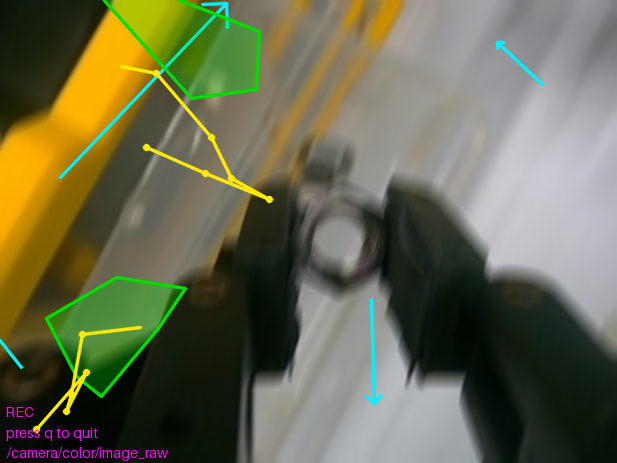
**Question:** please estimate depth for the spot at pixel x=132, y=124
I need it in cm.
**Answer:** ~15.8 cm.

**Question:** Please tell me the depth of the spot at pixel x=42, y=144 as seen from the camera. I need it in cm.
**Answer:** ~10.8 cm.

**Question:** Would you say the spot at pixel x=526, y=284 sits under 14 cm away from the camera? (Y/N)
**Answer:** Y.

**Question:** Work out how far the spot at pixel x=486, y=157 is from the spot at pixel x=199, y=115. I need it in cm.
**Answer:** ~34.0 cm.

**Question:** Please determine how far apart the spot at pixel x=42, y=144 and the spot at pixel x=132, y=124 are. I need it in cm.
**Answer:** ~5.4 cm.

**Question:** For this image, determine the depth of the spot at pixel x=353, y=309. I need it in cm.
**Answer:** ~41.1 cm.

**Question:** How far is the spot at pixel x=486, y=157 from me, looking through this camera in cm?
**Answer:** ~41.4 cm.

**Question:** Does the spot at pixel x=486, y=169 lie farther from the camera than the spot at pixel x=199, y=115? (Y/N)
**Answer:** Y.

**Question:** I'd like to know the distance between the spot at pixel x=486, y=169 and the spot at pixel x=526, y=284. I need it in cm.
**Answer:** ~36.5 cm.

